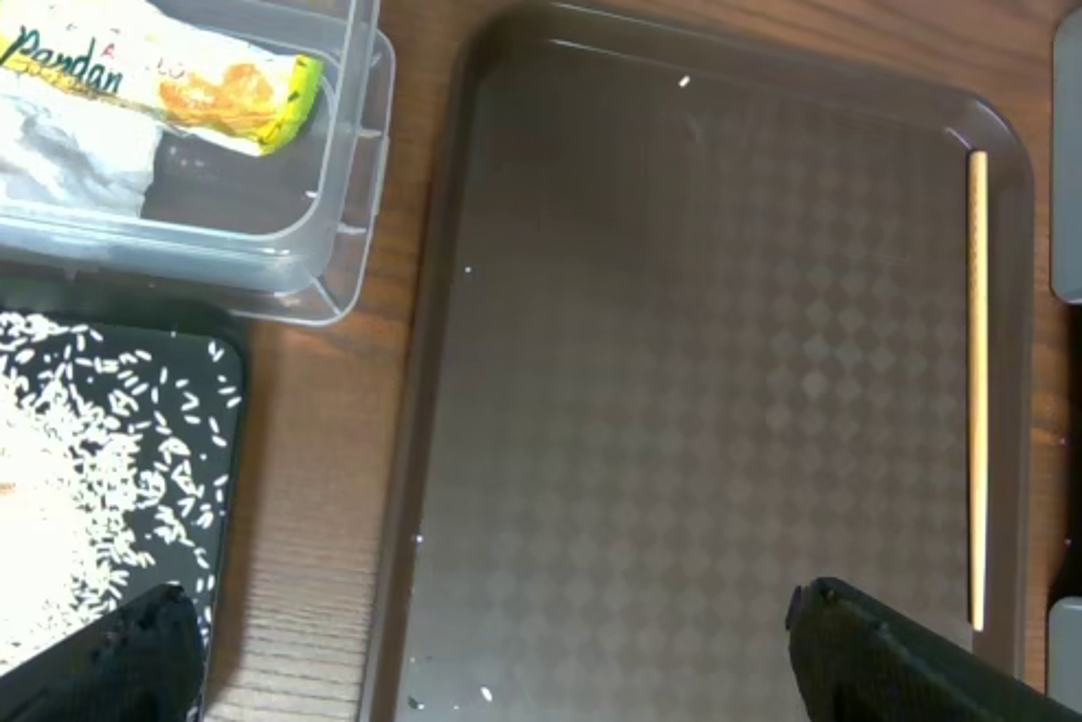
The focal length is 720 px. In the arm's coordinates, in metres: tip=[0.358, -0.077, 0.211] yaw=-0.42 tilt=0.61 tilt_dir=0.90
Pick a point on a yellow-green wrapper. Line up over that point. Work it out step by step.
Yellow-green wrapper: pixel (62, 27)
Spot straight below the gripper: (398, 513)
Gap right in the picture ≈ -0.144 m
Gap up in the picture ≈ 0.194 m
Picture right, in the arm's axes = (cos(yaw), sin(yaw)) = (cos(-0.42), sin(-0.42)) = (0.913, -0.408)
Picture up, in the arm's axes = (-sin(yaw), cos(yaw)) = (0.408, 0.913)
Move = gap right × picture right + gap up × picture up = -0.144 × (0.913, -0.408) + 0.194 × (0.408, 0.913) = (-0.052, 0.236) m
Goal = tip + move = (0.358, -0.077) + (-0.052, 0.236) = (0.306, 0.159) m
Distance to move = √((-0.052)² + 0.236²) = 0.242 m
Lined up already (within 0.02 m)? 0.242 ≥ 0.02, so no
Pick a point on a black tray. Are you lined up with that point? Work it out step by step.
Black tray: pixel (683, 444)
Spot straight below the gripper: (398, 513)
Gap right in the picture ≈ 0.129 m
Gap up in the picture ≈ 0.032 m
Picture right, in the arm's axes = (cos(yaw), sin(yaw)) = (cos(-0.42), sin(-0.42)) = (0.913, -0.408)
Picture up, in the arm's axes = (-sin(yaw), cos(yaw)) = (0.408, 0.913)
Move = gap right × picture right + gap up × picture up = 0.129 × (0.913, -0.408) + 0.032 × (0.408, 0.913) = (0.131, -0.023) m
Goal = tip + move = (0.358, -0.077) + (0.131, -0.023) = (0.489, -0.100) m
Distance to move = √(0.131² + (-0.023)²) = 0.133 m
Lined up (within 0.02 m)? 0.133 ≥ 0.02, so no
